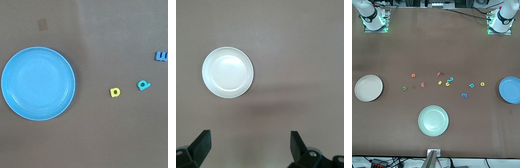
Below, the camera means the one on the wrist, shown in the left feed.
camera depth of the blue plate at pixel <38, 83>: 606 millimetres.
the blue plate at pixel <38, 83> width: 198 millimetres.
